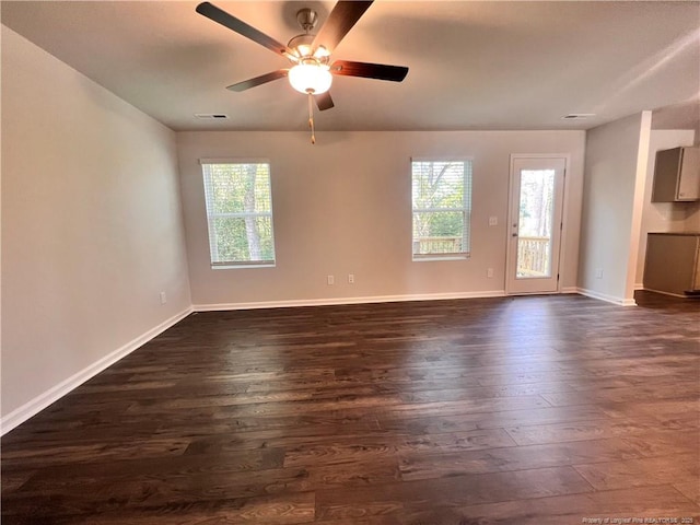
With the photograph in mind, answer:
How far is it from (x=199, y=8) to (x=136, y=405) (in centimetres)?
236

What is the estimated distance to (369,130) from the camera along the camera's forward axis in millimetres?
4066

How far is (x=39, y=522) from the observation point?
47.4 inches

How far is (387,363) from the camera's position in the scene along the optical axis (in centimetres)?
248

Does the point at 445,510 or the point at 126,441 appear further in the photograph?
the point at 126,441

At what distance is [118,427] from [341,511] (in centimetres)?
148

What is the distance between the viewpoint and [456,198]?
4.34m

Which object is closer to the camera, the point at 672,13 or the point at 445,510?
the point at 445,510

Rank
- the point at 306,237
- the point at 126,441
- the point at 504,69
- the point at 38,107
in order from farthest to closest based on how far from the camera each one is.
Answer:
the point at 306,237 > the point at 504,69 > the point at 38,107 > the point at 126,441

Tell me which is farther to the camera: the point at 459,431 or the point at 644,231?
the point at 644,231

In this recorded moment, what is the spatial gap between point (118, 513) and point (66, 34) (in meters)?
2.73

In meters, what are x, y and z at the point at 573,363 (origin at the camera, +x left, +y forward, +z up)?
(-1.82, 2.39, -0.82)

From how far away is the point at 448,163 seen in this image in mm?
4270

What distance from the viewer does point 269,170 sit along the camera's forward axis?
13.3 ft

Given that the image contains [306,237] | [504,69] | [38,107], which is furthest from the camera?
[306,237]

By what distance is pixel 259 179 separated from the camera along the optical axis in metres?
4.08

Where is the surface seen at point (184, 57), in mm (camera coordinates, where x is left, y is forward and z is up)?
(1219, 2162, 1509)

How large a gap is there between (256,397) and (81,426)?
1.03 meters

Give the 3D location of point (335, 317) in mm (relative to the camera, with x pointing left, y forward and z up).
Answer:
(187, 3719, -699)

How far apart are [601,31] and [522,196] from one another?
2.65m

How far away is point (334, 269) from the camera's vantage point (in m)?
4.30

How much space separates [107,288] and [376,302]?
3.12m

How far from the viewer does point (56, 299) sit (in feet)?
6.91
